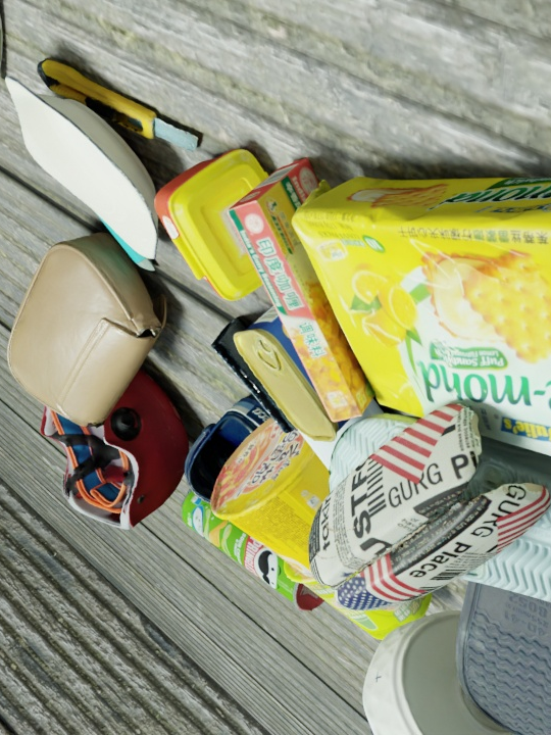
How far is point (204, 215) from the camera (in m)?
0.63
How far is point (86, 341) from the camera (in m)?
0.94
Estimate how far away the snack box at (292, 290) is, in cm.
61.0
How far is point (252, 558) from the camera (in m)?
1.16
